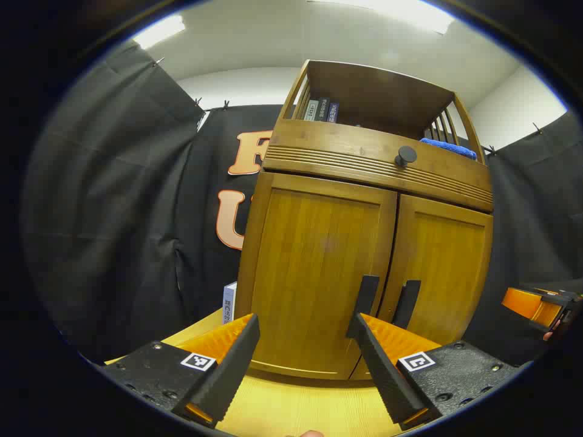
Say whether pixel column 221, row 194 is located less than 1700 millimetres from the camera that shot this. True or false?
True
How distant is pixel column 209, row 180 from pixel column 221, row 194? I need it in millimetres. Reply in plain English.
Taking depth into account, pixel column 221, row 194 and pixel column 209, row 180 are 121 millimetres apart.
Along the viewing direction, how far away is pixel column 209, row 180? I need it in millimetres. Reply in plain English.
The distance from the camera to pixel column 209, row 180 is 968 millimetres.
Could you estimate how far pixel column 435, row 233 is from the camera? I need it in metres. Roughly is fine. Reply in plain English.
The camera is separated from pixel column 435, row 233 by 0.30 metres.
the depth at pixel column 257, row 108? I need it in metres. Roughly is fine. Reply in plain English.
In this image, the depth of pixel column 257, row 108 is roughly 0.98 metres.
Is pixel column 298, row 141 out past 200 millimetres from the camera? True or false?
True
